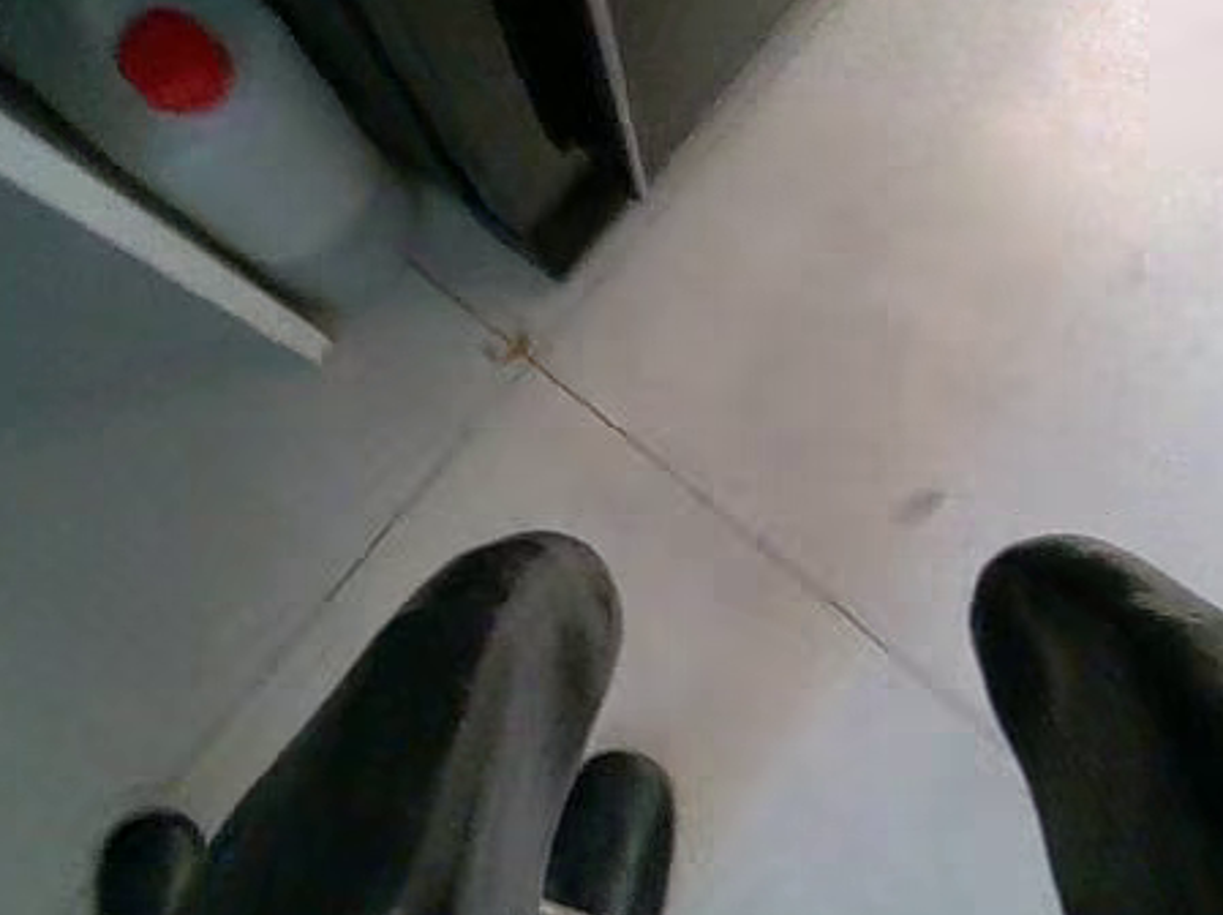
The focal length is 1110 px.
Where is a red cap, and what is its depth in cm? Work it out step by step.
Location: (178, 63)
Endpoints: (144, 96), (209, 31)
Apparent size = √((209 - 144)² + (96 - 31)²) = 92 px
Real size ≈ 4.1 cm
Depth = focal length · real size / apparent size = 1110 · 4.1 / 92 = 49.5 cm
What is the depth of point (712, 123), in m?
0.708
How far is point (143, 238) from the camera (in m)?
0.508
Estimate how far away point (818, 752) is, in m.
0.657
